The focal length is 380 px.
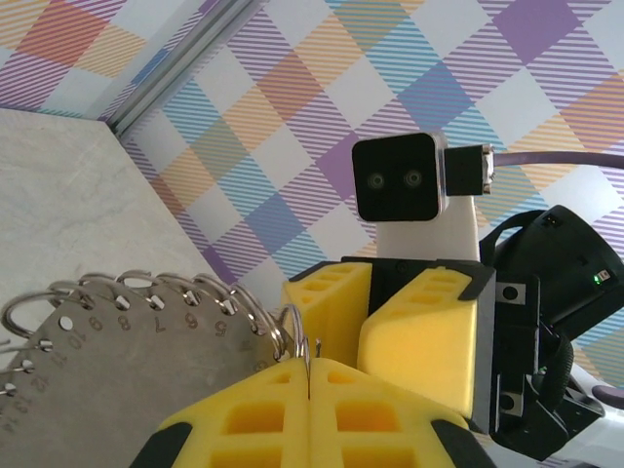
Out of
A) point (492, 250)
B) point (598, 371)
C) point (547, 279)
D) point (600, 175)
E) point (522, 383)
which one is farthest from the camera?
point (598, 371)

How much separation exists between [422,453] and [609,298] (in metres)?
0.216

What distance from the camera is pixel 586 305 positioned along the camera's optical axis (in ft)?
0.693

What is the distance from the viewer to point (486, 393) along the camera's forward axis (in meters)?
0.123

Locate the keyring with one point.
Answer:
(108, 280)

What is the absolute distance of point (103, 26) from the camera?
1.735 feet

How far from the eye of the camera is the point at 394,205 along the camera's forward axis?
185 mm

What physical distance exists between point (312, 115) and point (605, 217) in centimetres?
50.2

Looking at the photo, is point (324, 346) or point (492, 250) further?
point (492, 250)

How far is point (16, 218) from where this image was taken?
16.71 inches

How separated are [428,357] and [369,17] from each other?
25.60 inches

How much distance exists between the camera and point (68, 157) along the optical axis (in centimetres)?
55.3

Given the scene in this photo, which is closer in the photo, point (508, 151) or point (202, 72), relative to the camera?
point (508, 151)

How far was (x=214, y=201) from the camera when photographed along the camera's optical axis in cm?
74.4

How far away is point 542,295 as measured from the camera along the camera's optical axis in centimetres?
21.1

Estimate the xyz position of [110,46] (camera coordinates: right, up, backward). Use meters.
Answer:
(-0.294, 0.284, -0.570)

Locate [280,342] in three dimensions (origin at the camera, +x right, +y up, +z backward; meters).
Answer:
(-0.007, -0.029, -0.105)

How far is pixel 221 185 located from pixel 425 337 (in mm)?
670
